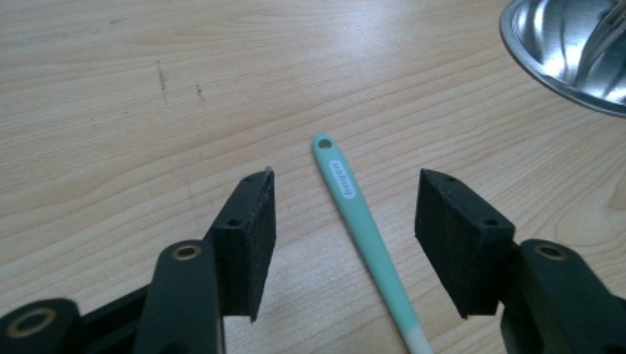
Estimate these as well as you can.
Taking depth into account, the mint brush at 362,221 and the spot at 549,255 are 95 millimeters apart.
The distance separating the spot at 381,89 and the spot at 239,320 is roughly 159 millimeters.
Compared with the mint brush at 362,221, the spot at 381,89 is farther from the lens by 55 millimeters.
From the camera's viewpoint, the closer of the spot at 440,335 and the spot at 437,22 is the spot at 440,335.
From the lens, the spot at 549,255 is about 63 millimeters away.
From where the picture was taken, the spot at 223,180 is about 170 millimeters away.
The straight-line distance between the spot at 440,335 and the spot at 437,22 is 225 millimeters.
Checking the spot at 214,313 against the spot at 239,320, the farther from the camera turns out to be the spot at 239,320.
